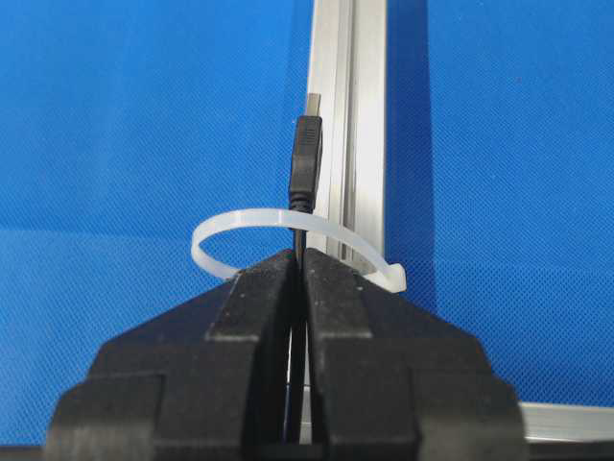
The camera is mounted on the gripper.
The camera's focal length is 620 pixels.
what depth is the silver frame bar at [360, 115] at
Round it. about 0.22 m
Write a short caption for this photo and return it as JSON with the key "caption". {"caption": "A black gripper holding a thin dark cable-like piece over a blue surface"}
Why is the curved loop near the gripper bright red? It isn't red; it's translucent white.
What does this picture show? Black gripper fingers hold a thin black cable-like object with a translucent white loop around it, above a blue textured surface and silver metal bars.
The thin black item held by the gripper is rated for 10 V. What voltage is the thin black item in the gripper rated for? 10 V
